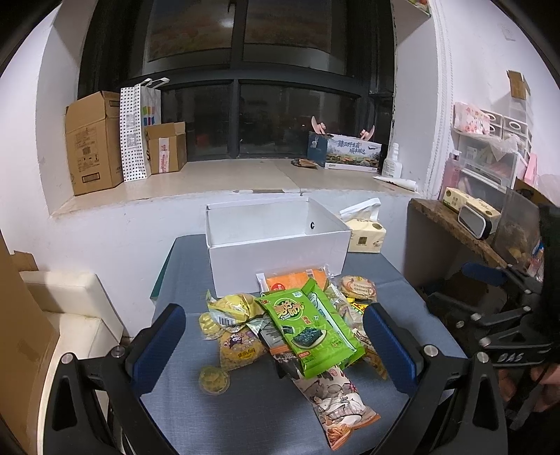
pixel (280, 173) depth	78.8 cm
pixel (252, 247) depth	37.0 cm
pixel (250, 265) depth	38.8 cm
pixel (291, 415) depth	22.1 cm
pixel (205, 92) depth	84.3 cm
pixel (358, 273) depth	49.3 cm
